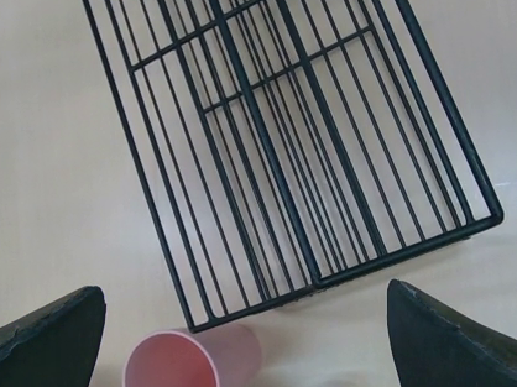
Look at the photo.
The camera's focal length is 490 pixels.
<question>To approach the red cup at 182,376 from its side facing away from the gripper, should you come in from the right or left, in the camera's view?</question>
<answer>left</answer>
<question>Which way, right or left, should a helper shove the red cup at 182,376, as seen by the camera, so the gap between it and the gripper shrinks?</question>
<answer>right</answer>
